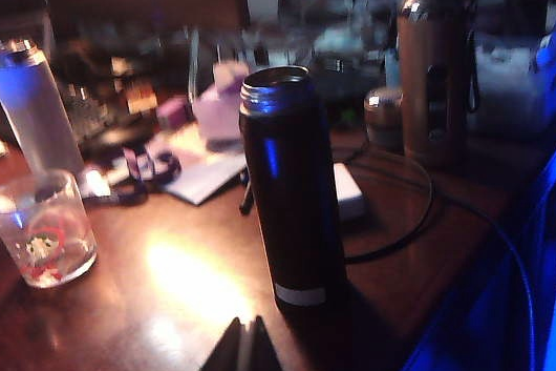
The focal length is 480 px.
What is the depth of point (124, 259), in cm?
50.3
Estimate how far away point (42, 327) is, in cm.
42.9
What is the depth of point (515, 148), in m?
0.588
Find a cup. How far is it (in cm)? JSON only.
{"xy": [37, 211], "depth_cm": 44.9}
